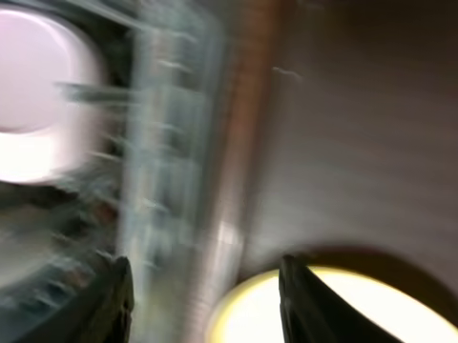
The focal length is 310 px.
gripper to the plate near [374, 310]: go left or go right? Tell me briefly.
It's right for the plate near [374, 310].
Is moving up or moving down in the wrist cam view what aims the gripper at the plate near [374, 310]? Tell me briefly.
In the picture, down.
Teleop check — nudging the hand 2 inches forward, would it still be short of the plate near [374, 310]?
yes
